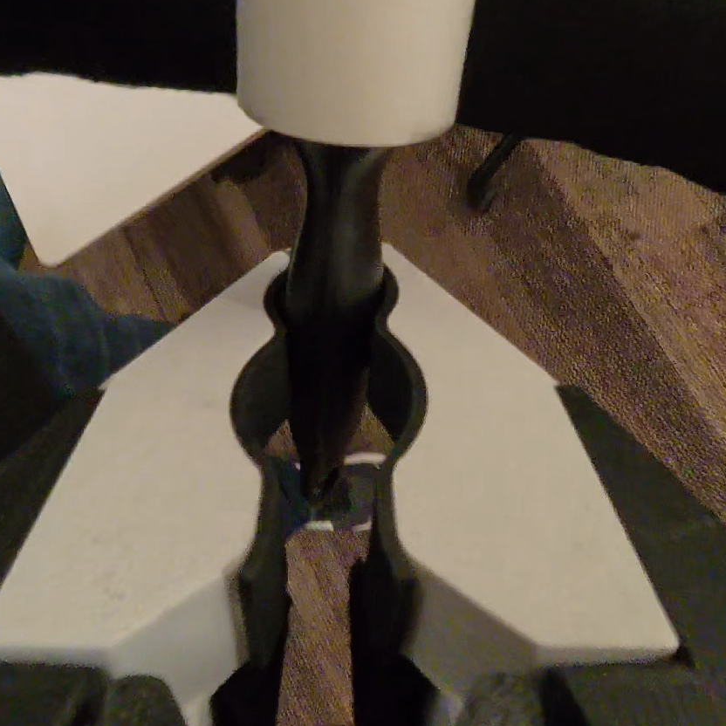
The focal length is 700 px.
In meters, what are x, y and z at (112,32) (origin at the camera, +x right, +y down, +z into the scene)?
(-0.057, -0.075, 0.150)

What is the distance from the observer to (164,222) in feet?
4.522

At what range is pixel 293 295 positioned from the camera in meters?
0.112

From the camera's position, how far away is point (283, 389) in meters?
0.109

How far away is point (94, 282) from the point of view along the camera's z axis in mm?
1400

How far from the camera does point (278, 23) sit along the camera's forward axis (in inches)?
3.20

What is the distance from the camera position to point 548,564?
0.241 ft

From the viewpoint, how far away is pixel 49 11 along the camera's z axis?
5.66 inches

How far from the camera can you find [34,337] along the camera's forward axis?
39.8 centimetres

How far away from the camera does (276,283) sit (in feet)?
0.382
